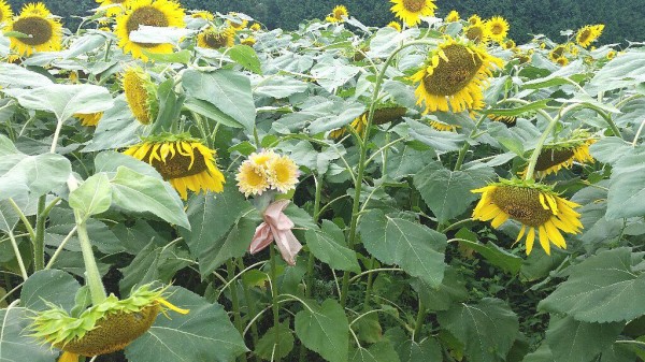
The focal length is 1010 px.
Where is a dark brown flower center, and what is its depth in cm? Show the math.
Location: (453, 71)
Edges: (430, 92), (474, 54)
Size in the image = √((474 − 430)² + (92 − 54)²) = 58 px
Physical size ≈ 13.6 cm
Distance from the camera = focal length × physical size ÷ size in the image = 1010 × 13.6 ÷ 58 = 236.8 cm
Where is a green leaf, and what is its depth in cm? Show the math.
Location: (67, 99)
Edges: (18, 100), (111, 99)
Size in the image = √((111 − 18)² + (100 − 99)²) = 93 px
Physical size ≈ 18.5 cm
Distance from the camera = focal length × physical size ÷ size in the image = 1010 × 18.5 ÷ 93 = 200.9 cm
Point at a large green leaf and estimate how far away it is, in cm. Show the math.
Location: (404, 245)
Edges: (360, 220), (444, 268)
Size in the image = √((444 − 360)² + (268 − 220)²) = 97 px
Physical size ≈ 22.5 cm
Distance from the camera = focal length × physical size ÷ size in the image = 1010 × 22.5 ÷ 97 = 234.3 cm
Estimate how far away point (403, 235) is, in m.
2.368
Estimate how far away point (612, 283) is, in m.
2.143
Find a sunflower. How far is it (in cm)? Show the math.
Location: (529, 211)
Edges: (472, 191), (581, 228)
Size in the image = √((581 − 472)² + (228 − 191)²) = 115 px
Physical size ≈ 25.3 cm
Distance from the camera = focal length × physical size ÷ size in the image = 1010 × 25.3 ÷ 115 = 222.2 cm
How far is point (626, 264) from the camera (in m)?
2.167
